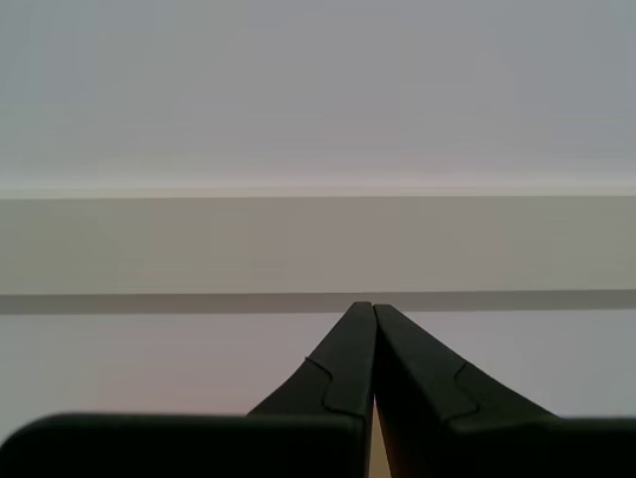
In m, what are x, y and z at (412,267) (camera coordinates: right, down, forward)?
(0.094, 0.028, 0.451)

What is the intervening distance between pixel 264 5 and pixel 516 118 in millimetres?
229

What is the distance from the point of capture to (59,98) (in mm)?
391

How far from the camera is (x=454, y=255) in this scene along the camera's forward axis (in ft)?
1.470

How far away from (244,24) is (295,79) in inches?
2.26

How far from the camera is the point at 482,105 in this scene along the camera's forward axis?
0.384m

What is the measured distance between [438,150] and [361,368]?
0.355m

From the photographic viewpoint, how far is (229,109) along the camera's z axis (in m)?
0.387

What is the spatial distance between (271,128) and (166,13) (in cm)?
12.0

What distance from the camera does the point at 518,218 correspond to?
43.6cm

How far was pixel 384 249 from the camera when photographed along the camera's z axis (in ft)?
1.461

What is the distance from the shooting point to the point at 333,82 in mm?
378

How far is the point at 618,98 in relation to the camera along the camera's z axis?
0.382 metres

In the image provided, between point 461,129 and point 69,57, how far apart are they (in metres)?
0.336

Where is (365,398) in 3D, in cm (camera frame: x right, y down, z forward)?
(0.6, 2.2, 6.2)

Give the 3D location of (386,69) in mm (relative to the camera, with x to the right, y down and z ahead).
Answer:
(56, -140, 373)

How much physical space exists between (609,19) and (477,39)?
0.377ft

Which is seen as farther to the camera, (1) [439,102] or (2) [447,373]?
(1) [439,102]

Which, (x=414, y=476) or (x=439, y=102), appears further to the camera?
(x=439, y=102)

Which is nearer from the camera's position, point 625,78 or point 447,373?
point 447,373

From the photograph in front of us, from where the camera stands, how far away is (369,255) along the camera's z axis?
0.448m
